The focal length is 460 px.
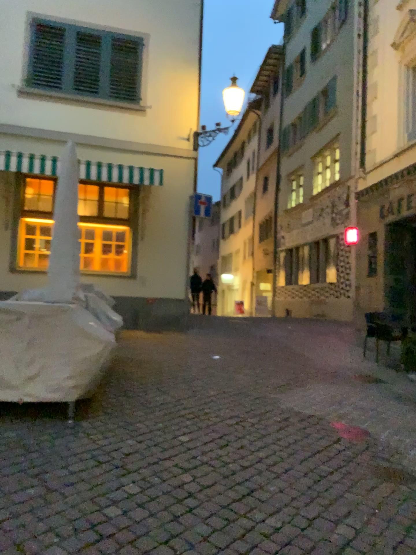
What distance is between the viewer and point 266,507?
2686 millimetres

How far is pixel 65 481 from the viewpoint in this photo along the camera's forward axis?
278 centimetres

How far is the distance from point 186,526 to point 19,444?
1.46m

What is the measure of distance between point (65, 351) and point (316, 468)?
2.14m

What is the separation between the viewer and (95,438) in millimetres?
3486

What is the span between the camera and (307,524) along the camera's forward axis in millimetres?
2545

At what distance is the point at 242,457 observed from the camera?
334cm

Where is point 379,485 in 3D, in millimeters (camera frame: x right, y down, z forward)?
(1146, 1426, 3098)

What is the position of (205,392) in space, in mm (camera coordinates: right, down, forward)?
(-14, 1296, 4984)

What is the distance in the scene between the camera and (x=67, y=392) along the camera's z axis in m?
3.80

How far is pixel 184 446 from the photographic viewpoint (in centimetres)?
345

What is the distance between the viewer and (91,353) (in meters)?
3.86

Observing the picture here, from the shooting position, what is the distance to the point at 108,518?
96.0 inches

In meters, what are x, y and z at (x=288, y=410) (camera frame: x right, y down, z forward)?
(0.80, 1.37, 4.61)
